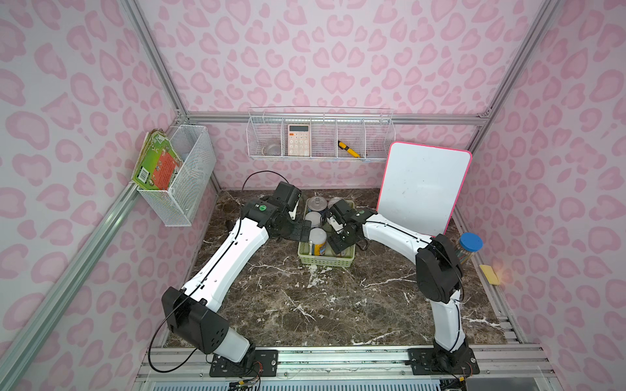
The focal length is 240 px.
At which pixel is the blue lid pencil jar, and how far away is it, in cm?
(470, 243), 79.6 cm
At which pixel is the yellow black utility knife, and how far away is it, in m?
(342, 146), 1.007 m
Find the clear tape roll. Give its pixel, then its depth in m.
(274, 150), 0.988 m
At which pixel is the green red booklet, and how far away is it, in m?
(158, 162), 0.744 m
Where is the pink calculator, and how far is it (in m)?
(299, 134), 0.963 m
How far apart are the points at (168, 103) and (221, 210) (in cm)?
48.1
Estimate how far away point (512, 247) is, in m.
0.894
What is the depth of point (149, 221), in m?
0.800
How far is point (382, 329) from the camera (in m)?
0.812
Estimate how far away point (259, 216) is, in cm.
51.8
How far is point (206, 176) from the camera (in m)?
0.933
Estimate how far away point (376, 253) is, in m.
0.995
